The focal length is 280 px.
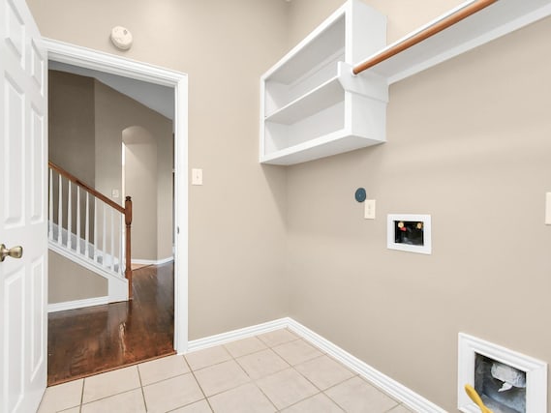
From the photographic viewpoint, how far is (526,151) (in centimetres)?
111

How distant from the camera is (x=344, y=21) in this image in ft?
5.32

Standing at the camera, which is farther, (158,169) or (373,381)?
(158,169)

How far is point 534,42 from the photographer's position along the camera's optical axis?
109 centimetres

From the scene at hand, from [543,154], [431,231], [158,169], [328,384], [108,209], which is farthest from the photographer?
[158,169]

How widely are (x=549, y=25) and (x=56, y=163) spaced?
4.41m

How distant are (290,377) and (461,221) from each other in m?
1.34

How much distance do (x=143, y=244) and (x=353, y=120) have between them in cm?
491

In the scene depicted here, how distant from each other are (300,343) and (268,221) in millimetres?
999

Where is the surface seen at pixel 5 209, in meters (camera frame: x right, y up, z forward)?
(-1.04, -0.01, 1.09)

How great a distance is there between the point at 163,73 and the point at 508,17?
1915 mm

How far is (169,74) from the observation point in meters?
2.01

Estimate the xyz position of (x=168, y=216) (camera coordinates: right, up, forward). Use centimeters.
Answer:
(-205, -18, 539)

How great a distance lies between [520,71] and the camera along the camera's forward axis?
1.13m

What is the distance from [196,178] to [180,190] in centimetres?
14

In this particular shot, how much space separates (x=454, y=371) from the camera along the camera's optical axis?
1343 millimetres

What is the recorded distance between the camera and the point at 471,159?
1277mm

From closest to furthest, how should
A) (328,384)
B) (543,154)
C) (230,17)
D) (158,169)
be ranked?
(543,154) < (328,384) < (230,17) < (158,169)

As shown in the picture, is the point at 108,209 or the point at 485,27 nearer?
the point at 485,27

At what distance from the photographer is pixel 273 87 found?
2.37m

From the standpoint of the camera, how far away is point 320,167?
2179 mm

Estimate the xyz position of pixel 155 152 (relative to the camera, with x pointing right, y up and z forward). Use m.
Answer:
(-2.25, 1.02, 5.30)

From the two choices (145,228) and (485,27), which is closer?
(485,27)
